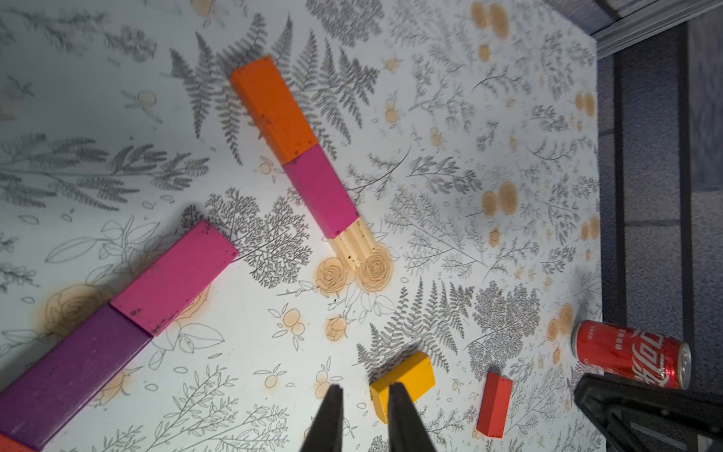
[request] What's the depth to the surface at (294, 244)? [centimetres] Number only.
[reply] 21.3
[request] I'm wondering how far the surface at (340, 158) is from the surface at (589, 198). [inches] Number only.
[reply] 18.8
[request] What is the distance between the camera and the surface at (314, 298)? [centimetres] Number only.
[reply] 22.0
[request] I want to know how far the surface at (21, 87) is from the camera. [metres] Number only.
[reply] 0.142
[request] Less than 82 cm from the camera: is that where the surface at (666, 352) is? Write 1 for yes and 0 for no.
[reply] 1
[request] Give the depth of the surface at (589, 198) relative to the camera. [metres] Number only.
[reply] 0.490
